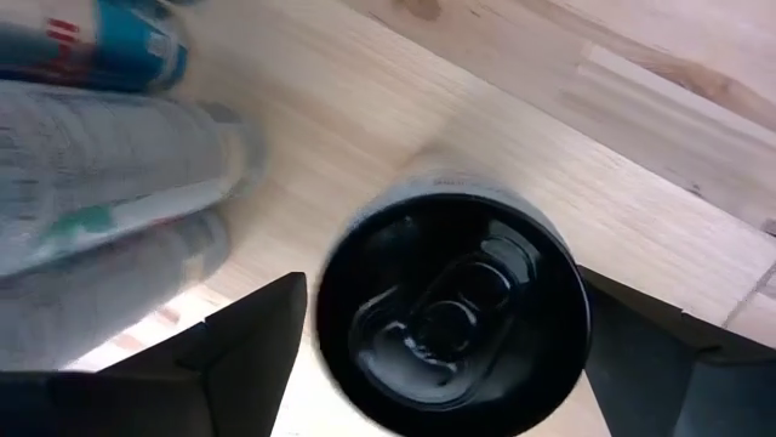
Prompt: You're looking through the wrist camera. How would you move to aim straight at the white can at (x=74, y=301)? (Unit: centimetres)
Response: Left: 12.8 cm and down: 2.2 cm.

Prompt: How do I get my jaws over to the canned beverage at (x=101, y=44)? Need all three directions. (Unit: centimetres)
Response: Left: 13.8 cm, up: 7.0 cm and forward: 9.0 cm.

Prompt: What is the forward (approach-axis) distance from the jaw tips to the white can at (x=74, y=301)? (Unit: centimetres)
Response: About 2.9 cm.

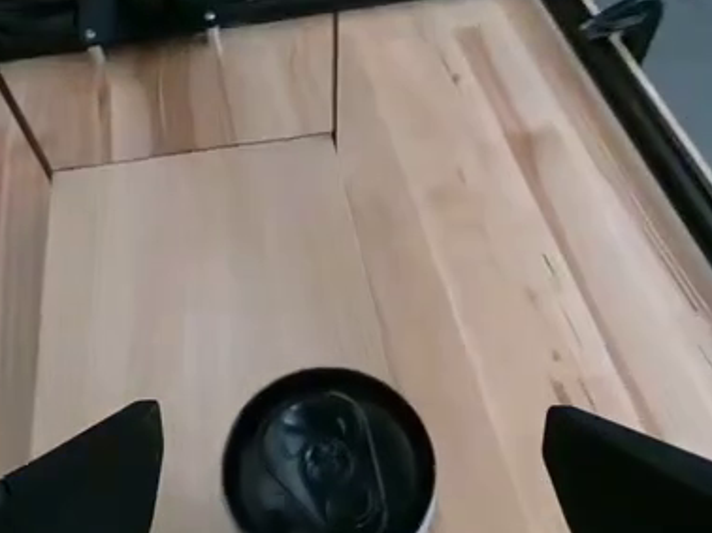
Prompt: You're looking through the wrist camera. How would you move to aim straight at the black-topped can? (Unit: centimetres)
Response: Left: 0.6 cm and down: 3.4 cm.

Prompt: What is the forward (approach-axis) distance from the jaw tips to the black-topped can? (Unit: centimetres)
Response: About 3.6 cm.

